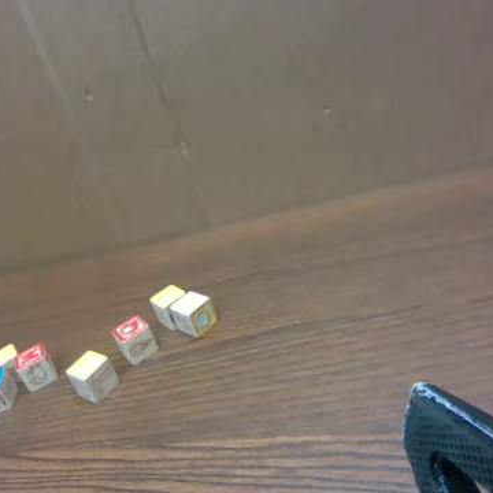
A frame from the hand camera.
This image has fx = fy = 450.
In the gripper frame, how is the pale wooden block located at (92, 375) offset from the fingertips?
left: 8.5 cm; down: 19.5 cm; forward: 23.3 cm
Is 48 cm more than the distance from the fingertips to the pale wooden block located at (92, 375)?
yes
